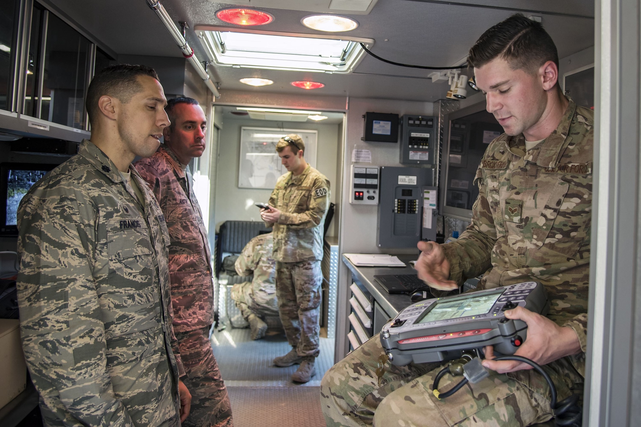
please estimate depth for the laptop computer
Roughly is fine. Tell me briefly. Depth: 2.0 metres.
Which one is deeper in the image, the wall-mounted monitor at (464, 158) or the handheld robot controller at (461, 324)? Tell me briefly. The more distant is the wall-mounted monitor.
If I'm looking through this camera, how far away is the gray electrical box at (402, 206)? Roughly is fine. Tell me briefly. Roughly 2.7 metres from the viewpoint.
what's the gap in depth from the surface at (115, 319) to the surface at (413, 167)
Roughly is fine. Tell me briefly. by 1.4 metres
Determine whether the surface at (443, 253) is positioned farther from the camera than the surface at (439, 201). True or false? false
